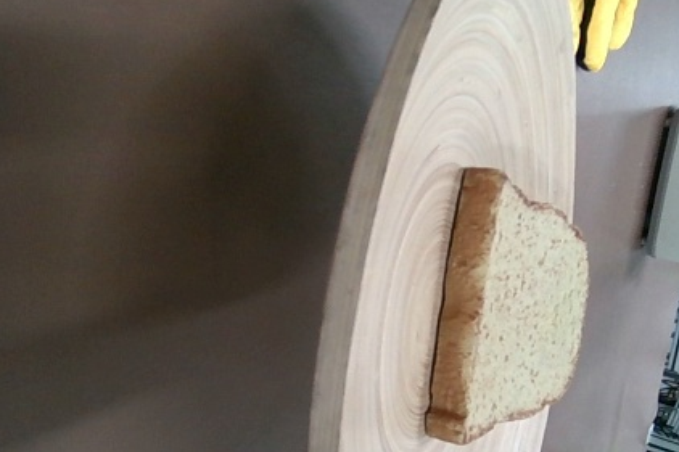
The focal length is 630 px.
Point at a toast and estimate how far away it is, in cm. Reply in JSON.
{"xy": [515, 303], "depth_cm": 28.0}
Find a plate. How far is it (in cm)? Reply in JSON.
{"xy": [393, 306], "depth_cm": 21.5}
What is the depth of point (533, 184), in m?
0.315
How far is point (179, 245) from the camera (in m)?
0.241
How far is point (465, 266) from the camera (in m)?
0.250
